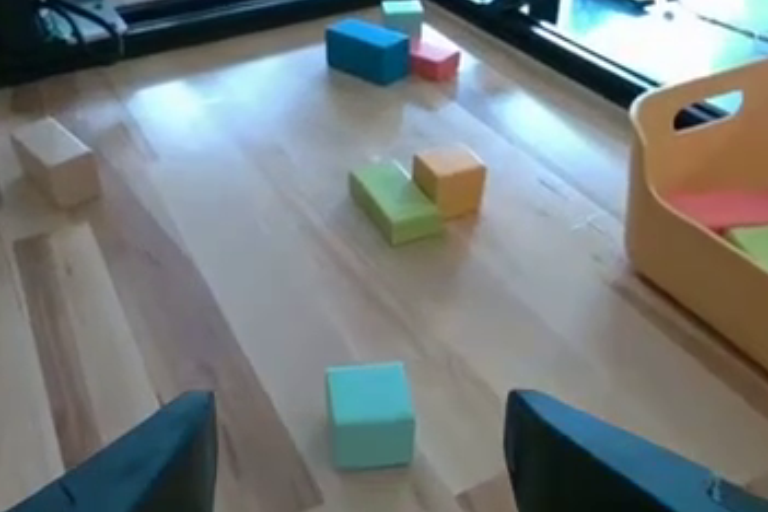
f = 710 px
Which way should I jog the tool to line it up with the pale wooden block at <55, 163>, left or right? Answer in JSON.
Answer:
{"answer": "left"}
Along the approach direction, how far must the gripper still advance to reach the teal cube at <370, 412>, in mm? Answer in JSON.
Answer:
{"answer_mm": 133}
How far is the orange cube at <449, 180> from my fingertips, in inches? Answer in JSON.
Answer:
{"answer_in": 11.4}
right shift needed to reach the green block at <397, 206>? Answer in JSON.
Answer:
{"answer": true}
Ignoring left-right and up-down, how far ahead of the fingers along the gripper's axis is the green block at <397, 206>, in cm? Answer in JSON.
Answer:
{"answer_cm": 28.0}
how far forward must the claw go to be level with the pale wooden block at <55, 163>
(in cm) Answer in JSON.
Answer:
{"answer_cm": 31.3}
